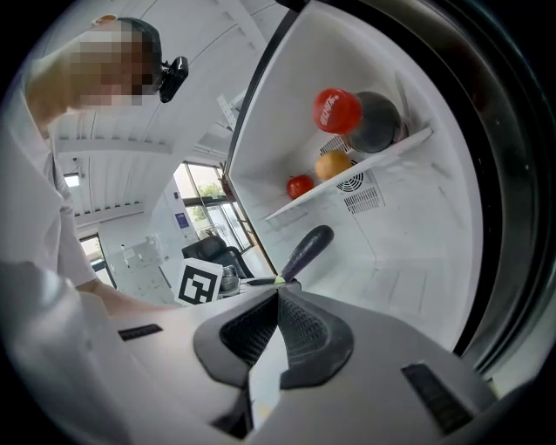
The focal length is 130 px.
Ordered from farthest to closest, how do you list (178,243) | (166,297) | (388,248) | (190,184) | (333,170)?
(190,184) > (178,243) > (166,297) > (388,248) > (333,170)

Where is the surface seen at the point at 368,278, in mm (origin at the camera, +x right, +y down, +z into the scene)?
(222, 138, 272)

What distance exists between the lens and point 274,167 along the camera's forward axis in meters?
0.398

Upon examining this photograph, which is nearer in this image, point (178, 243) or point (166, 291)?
point (166, 291)

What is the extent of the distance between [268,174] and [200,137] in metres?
1.900

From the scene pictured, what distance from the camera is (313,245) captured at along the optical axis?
0.730 ft

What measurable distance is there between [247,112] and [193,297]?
0.923 feet

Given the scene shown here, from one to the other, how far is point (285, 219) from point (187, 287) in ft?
0.976

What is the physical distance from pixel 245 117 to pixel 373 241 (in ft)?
1.292

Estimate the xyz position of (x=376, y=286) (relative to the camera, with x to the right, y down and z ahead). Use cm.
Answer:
(21.8, 14.3, 23.6)

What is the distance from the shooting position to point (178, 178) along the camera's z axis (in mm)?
3527

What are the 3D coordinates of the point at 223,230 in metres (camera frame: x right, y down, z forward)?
(-1.984, 0.302, 4.590)

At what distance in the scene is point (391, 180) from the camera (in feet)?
0.703

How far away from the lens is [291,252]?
1.240 feet

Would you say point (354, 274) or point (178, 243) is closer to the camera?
point (354, 274)

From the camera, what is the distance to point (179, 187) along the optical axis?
11.390ft

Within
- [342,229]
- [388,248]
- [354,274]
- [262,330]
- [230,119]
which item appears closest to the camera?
[262,330]

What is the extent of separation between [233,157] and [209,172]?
18.867ft

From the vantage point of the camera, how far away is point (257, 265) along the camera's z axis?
4.073 metres

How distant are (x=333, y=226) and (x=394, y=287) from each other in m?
0.236

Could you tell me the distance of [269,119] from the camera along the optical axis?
194 mm

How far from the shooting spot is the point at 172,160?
1.674 metres

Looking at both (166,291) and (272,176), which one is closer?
(272,176)
